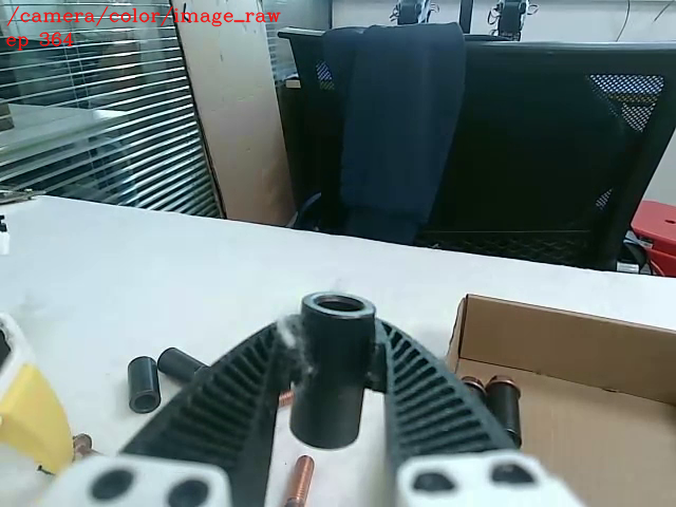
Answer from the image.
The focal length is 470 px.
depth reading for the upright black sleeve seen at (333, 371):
12.3 centimeters
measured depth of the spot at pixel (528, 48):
44.6 centimeters
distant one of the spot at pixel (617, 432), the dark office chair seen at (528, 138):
the dark office chair seen at (528, 138)
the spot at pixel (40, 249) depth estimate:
46.8 centimeters
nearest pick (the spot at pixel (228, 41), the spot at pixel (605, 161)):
the spot at pixel (605, 161)
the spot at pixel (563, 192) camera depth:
59.1 centimeters
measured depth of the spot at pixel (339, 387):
12.4 centimeters
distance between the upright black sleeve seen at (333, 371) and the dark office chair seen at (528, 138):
47.8 centimeters
